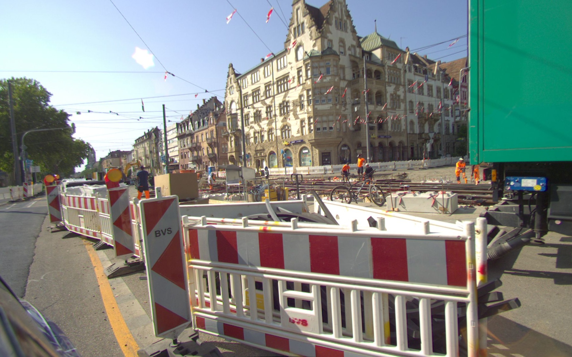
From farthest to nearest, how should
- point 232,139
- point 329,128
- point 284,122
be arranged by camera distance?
point 232,139, point 284,122, point 329,128

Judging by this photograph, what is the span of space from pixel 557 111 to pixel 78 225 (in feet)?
28.8

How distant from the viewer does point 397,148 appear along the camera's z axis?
46029mm

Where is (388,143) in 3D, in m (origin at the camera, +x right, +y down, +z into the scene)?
(16.08, -5.03, 44.75)

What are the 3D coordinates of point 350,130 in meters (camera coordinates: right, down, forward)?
(9.88, -6.64, 42.69)

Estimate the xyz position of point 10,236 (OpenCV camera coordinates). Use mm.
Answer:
(-6366, 1361, 6987)

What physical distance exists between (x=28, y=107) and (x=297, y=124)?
3898 centimetres

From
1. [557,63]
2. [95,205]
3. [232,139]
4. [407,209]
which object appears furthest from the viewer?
[232,139]

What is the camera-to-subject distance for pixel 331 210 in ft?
27.3

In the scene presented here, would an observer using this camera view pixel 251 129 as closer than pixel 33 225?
No

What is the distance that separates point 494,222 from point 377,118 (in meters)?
41.7

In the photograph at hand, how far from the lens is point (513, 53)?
2.88 meters

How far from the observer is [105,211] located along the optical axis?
5779 millimetres

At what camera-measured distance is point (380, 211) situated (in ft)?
25.1

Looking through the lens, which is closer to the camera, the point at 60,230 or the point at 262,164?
the point at 60,230

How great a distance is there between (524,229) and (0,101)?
63.8 meters

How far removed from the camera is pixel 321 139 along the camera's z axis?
1565 inches

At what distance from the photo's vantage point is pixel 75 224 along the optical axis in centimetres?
728

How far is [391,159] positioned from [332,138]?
1520 cm

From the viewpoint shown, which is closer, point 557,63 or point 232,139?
point 557,63

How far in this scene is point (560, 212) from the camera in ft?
9.60

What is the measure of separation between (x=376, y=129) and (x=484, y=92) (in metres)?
41.9

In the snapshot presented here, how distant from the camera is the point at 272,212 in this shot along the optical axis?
8.68m
